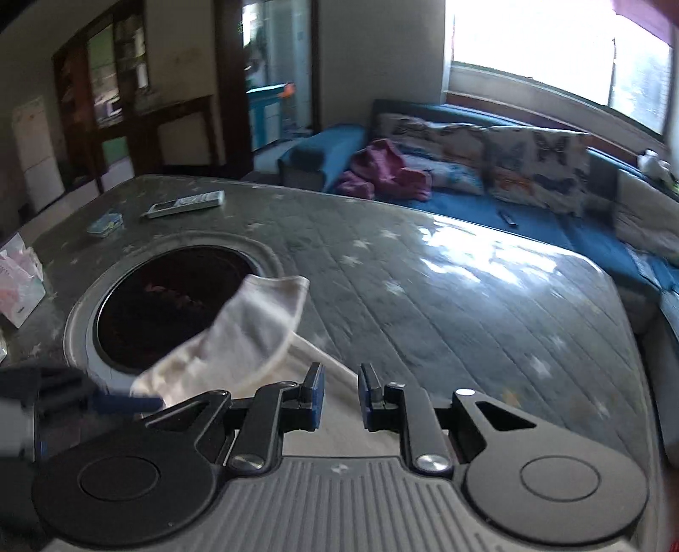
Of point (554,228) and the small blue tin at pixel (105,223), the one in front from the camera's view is the small blue tin at pixel (105,223).
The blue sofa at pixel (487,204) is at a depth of 1.33 m.
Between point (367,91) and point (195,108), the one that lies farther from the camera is point (195,108).
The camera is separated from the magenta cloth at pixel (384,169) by 1.34 m.
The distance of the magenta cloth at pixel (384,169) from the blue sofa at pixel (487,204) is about 0.51 m.
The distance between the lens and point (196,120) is 2.06 m.
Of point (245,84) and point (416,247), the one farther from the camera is point (245,84).
